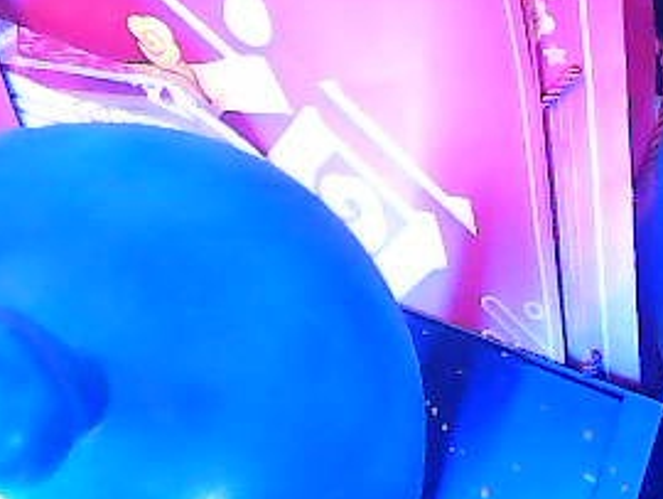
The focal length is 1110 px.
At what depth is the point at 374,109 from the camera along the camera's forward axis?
50.4 cm

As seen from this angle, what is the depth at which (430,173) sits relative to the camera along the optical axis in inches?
20.03

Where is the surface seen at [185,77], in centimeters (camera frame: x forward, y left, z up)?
(56.0, 7.1, 8.4)

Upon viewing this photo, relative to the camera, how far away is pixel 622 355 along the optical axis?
51.1cm

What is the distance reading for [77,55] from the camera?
585mm

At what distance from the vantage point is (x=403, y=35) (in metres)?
0.469

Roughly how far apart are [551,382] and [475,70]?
0.156 m

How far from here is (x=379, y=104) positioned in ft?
1.643

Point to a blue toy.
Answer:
(38, 396)

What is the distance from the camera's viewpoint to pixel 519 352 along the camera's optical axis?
53.6 centimetres

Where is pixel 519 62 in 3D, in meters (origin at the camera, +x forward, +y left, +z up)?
(0.446, -0.076, 0.076)

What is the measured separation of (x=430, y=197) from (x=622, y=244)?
9.3 cm

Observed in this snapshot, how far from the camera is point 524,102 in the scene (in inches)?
17.95

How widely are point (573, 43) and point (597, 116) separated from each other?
33mm
